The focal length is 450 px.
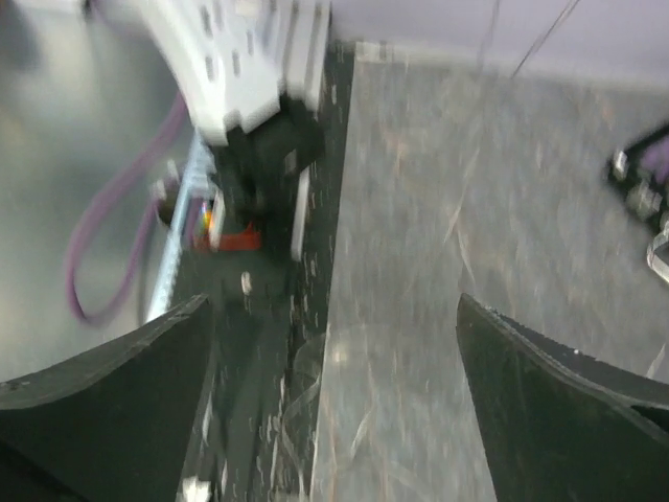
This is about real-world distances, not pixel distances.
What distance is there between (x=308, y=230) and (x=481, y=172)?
208 millimetres

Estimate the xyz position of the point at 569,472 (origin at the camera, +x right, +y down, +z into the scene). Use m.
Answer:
(0.041, 0.038, 0.077)

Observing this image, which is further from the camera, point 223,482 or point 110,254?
point 110,254

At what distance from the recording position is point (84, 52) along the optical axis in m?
0.532

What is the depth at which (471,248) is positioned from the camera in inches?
18.34

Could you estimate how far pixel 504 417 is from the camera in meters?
0.108

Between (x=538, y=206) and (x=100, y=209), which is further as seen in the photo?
(x=538, y=206)

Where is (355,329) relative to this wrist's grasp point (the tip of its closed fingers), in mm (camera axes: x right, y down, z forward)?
(20, 56, 272)

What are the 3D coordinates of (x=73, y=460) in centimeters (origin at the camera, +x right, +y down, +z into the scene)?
(-4.2, 3.4, 7.2)

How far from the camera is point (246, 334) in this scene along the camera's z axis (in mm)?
408

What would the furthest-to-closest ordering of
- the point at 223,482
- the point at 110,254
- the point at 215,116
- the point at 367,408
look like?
the point at 110,254 > the point at 367,408 > the point at 223,482 > the point at 215,116

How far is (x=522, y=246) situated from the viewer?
18.57 inches

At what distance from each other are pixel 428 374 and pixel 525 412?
1.069ft

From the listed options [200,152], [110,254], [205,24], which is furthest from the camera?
[200,152]

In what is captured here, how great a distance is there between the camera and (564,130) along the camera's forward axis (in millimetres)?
544

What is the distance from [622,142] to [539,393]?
573mm

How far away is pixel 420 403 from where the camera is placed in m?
0.398

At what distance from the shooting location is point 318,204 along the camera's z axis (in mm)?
479

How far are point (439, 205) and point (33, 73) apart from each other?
0.480 metres

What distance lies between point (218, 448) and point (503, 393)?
32.0 centimetres

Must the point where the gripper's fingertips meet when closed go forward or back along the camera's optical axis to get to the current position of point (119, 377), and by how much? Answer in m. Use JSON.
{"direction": "back", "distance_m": 0.063}

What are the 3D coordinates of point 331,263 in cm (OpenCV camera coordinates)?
(-0.2, 1.2, 45.0)

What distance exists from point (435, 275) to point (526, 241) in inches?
4.37

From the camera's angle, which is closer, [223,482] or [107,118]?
[223,482]

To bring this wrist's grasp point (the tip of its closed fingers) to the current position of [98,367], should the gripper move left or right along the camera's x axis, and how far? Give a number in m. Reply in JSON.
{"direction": "left", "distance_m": 0.045}

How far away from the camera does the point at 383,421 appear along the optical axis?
38.9 centimetres

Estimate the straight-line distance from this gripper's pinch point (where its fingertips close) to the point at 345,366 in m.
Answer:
0.272
